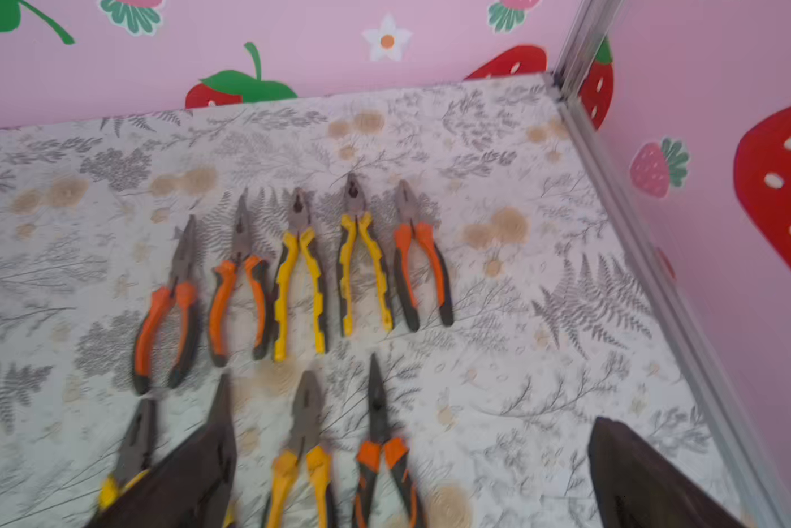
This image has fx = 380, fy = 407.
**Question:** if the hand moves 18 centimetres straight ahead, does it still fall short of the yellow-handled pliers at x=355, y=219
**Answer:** Yep

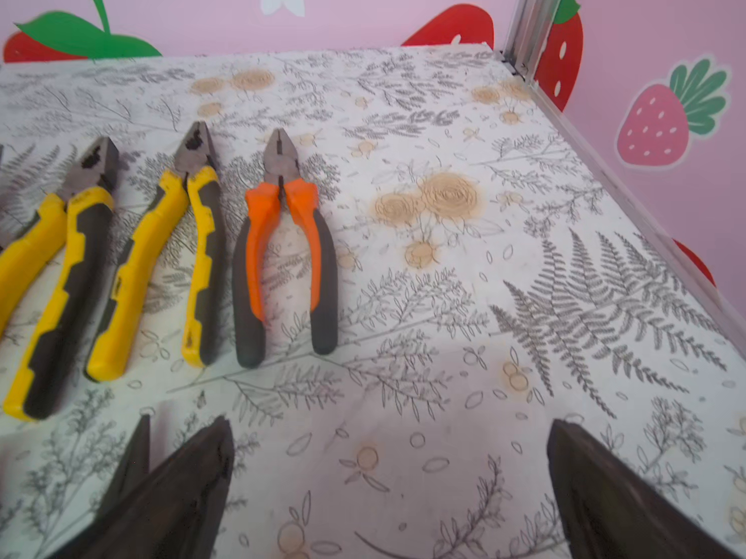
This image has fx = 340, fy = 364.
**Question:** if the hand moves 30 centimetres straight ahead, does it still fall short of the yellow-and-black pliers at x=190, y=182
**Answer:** Nope

